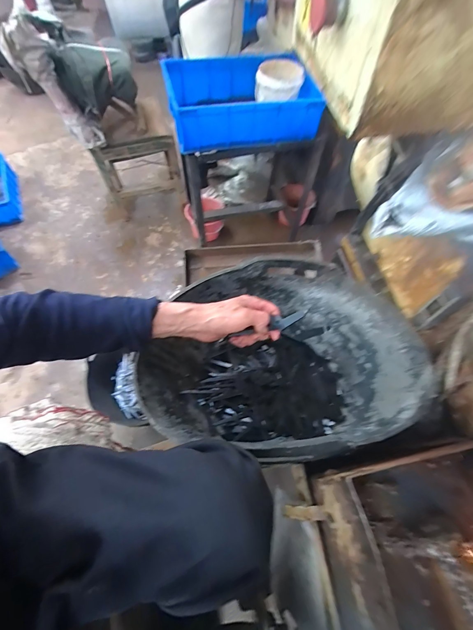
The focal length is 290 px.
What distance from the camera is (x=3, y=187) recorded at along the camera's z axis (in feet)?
6.794

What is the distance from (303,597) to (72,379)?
1.269 m

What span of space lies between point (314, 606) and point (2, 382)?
4.888ft

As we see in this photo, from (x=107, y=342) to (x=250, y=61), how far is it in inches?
48.65

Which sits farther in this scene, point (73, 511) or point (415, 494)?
point (415, 494)

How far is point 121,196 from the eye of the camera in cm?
173.4

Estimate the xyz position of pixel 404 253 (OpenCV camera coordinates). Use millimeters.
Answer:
(339, -125, 583)

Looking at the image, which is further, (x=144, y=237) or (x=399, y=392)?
(x=144, y=237)

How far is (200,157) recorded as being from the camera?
1.053 meters

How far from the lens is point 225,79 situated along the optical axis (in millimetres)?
1117

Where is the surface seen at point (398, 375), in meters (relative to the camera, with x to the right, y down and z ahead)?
(0.278, 0.103, 0.495)

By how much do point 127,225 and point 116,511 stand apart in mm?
1795

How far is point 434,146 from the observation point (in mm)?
480

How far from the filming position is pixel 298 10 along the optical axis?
415 mm

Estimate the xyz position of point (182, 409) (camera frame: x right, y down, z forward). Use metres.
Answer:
(-0.097, 0.169, 0.515)

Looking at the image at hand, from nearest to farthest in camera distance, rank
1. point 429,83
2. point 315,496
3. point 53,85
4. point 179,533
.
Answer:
point 179,533 < point 429,83 < point 315,496 < point 53,85

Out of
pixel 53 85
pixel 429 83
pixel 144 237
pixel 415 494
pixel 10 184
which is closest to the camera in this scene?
pixel 429 83

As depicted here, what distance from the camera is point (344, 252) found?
729 mm

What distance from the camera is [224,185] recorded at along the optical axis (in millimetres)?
1985

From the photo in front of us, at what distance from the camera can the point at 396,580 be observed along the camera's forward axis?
409 mm

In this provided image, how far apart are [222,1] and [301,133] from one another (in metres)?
0.575

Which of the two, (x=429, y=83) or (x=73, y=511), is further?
(x=429, y=83)

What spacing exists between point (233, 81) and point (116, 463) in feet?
4.474
